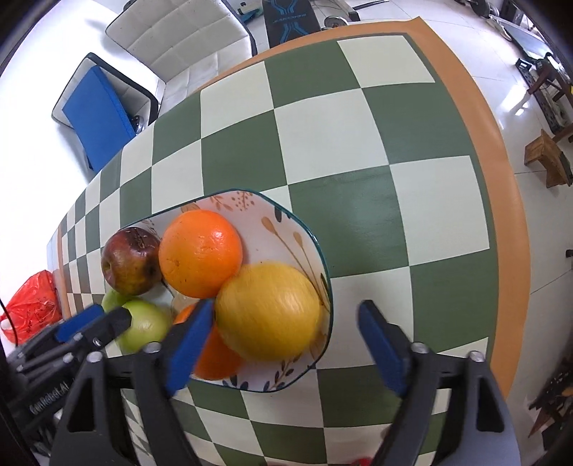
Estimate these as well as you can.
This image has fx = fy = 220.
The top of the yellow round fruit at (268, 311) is 6.1 cm above the tabletop.
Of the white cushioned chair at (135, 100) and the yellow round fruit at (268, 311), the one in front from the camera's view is the yellow round fruit.
